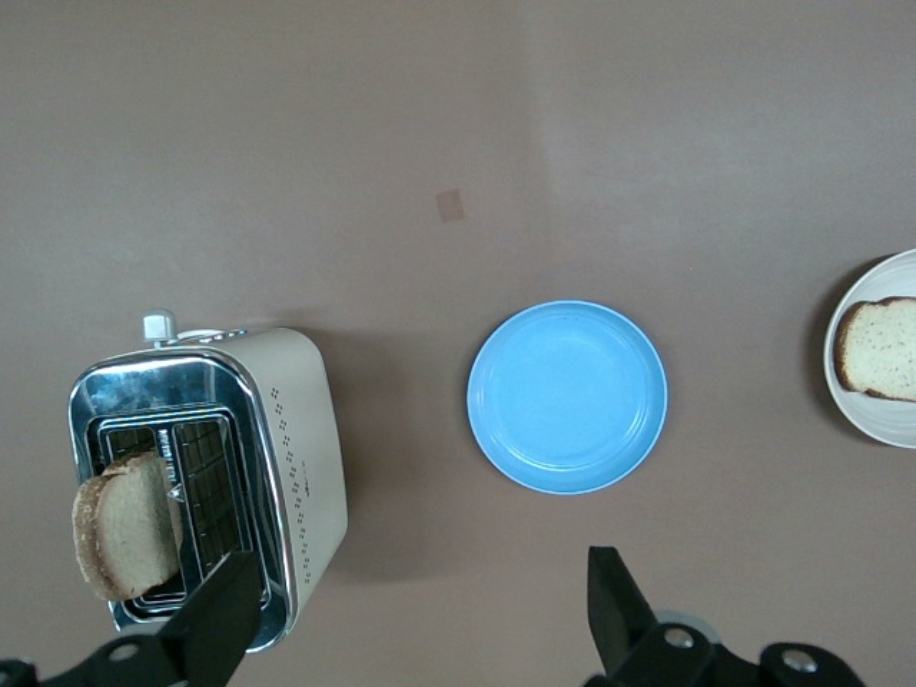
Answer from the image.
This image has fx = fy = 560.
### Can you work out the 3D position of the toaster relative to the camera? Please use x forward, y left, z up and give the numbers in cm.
(40.5, 17.0, -4.2)

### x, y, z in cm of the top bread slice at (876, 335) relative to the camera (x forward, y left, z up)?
(54.3, -40.9, 1.4)

